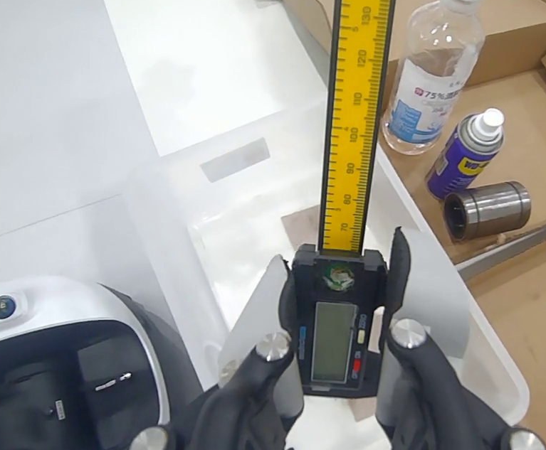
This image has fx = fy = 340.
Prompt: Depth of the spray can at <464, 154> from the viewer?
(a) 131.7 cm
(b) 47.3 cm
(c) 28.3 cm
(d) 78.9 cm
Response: c

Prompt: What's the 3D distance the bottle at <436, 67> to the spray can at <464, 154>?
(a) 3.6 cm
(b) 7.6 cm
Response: b

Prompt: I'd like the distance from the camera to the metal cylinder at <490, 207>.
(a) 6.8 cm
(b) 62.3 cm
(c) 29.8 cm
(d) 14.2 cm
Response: c

